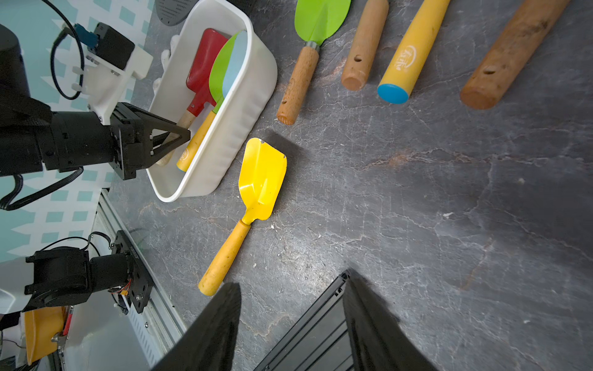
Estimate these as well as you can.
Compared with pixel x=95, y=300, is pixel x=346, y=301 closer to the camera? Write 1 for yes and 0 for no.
1

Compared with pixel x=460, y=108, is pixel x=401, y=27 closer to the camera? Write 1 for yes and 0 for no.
0

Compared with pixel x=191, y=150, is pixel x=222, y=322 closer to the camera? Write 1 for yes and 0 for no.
1

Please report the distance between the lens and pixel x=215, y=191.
roughly 32.7 cm

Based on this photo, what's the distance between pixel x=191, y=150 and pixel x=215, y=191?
roughly 6.7 cm

